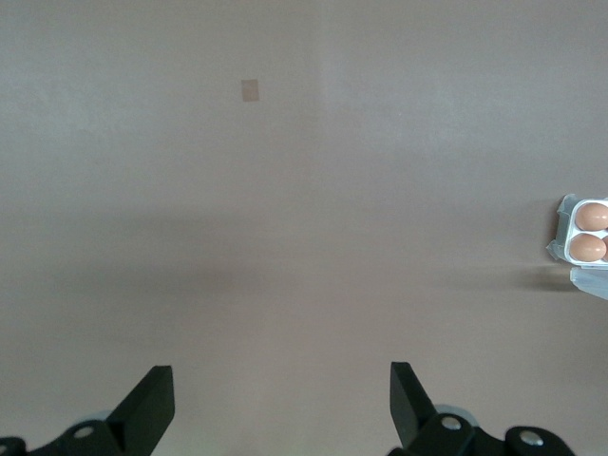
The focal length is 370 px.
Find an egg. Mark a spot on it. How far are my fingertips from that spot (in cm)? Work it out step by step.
Where the fingertips would meet: at (283, 371), depth ≈ 16.4 cm
Egg: at (592, 216), depth ≈ 52.3 cm
Ahead = object depth - fingertip depth = 52.3 - 16.4 = 35.9 cm
Right of the fingertips ≈ 41.9 cm
Down from the fingertips ≈ -8.5 cm
Straight-line distance = √(ahead² + right² + down²) = √(35.9² + 41.9² + (-8.5)²) = 55.8 cm
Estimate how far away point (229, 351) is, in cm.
60.7
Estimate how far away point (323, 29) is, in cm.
51.3
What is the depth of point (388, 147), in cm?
54.6
